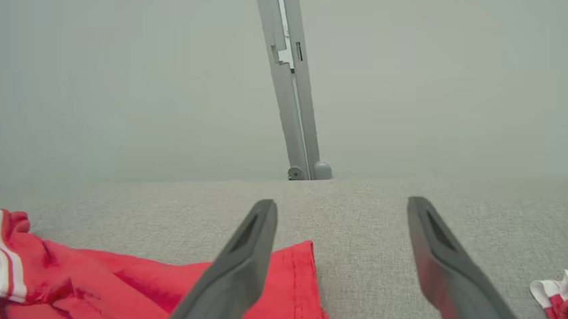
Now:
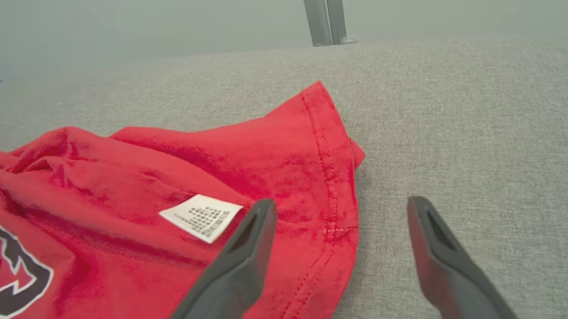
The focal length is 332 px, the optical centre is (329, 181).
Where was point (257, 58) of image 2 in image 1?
[235, 193]
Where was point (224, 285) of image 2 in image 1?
on the gripper
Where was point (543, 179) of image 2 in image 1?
out of view
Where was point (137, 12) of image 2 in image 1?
[134, 132]
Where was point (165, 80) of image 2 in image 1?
[151, 210]
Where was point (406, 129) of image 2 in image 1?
[352, 275]
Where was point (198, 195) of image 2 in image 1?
out of view
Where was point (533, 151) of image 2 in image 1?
hidden
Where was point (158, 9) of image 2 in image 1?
[154, 131]
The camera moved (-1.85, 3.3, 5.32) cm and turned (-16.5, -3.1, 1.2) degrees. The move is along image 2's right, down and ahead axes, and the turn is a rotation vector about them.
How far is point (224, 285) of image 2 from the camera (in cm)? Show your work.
Match in image 1: it moves with the camera, so can't triangulate
Depth by eye ≈ 7.6 cm
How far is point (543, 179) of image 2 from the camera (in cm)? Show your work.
Match in image 1: out of view, so can't triangulate
Depth by eye ≈ 18.6 cm
